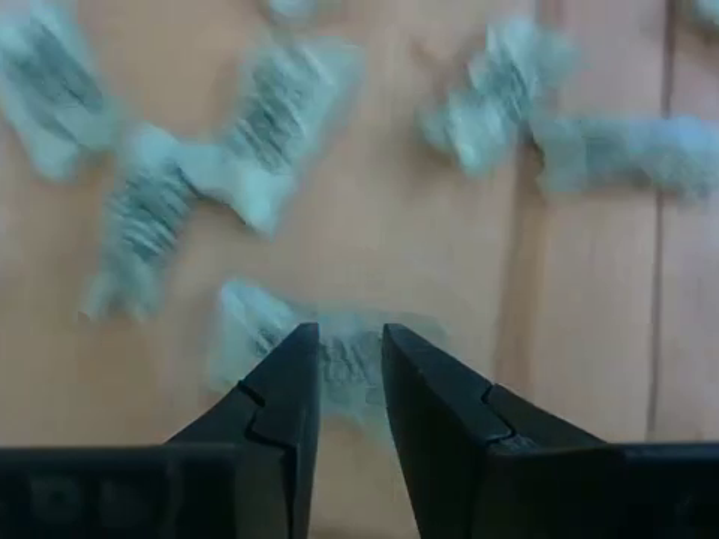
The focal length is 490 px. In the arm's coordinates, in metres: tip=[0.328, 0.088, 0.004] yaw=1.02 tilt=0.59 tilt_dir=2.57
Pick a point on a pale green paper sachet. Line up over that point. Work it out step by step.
Pale green paper sachet: at (598, 150)
Going straight down, the gripper lands at: (355, 353)
Gap right in the image ≈ 0.068 m
Gap up in the image ≈ 0.054 m
Image right, in the arm's axes = (cos(yaw), sin(yaw)) = (cos(1.02), sin(1.02)) = (0.523, 0.852)
Image up, in the arm's axes = (-sin(yaw), cos(yaw)) = (-0.852, 0.523)
Move = gap right × image right + gap up × image up = 0.068 × (0.523, 0.852) + 0.054 × (-0.852, 0.523) = (-0.010, 0.086) m
Goal = tip + move = (0.328, 0.088) + (-0.010, 0.086) = (0.318, 0.174) m
Distance to move = √((-0.010)² + 0.086²) = 0.087 m
Lined up before moving (within 0.02 m)? 0.087 ≥ 0.02, so no
